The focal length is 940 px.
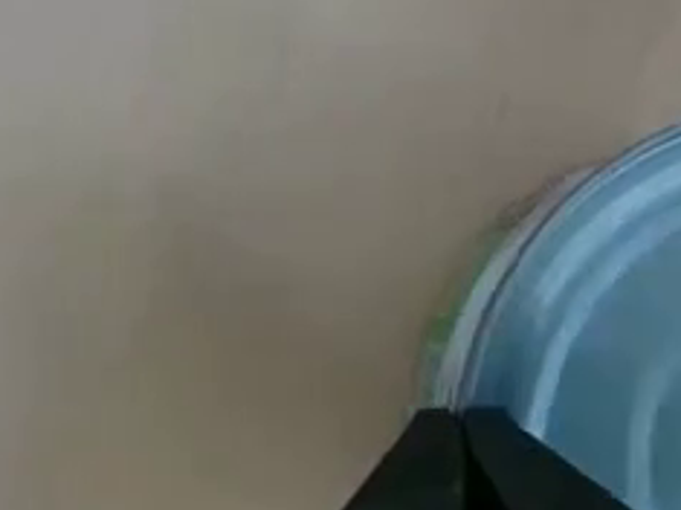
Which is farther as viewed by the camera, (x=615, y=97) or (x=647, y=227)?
(x=615, y=97)

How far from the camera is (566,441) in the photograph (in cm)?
10.4

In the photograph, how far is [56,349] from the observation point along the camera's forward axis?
116mm

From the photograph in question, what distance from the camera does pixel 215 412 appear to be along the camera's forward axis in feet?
0.397

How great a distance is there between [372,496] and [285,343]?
0.046 meters

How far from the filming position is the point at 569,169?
0.135 meters

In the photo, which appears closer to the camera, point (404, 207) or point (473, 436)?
point (473, 436)

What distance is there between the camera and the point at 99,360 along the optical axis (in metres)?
0.117

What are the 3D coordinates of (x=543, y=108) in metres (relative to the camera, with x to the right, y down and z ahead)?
(0.029, -0.021, 0.134)

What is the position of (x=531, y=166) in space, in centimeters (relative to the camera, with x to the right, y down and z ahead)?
(2.7, -1.2, 13.4)

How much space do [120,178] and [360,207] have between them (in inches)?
1.25

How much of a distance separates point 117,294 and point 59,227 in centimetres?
1.1

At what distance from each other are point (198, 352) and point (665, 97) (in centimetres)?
7.8

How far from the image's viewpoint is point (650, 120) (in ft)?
0.456

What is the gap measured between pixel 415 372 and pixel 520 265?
0.100 feet

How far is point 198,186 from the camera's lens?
121 mm

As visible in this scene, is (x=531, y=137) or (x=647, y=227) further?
(x=531, y=137)

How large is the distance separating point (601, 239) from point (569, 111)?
0.119 feet

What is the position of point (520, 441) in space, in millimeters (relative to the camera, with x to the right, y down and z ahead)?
(18, 19, 95)

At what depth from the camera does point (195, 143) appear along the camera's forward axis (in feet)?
0.395

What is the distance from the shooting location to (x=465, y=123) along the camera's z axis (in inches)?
5.15
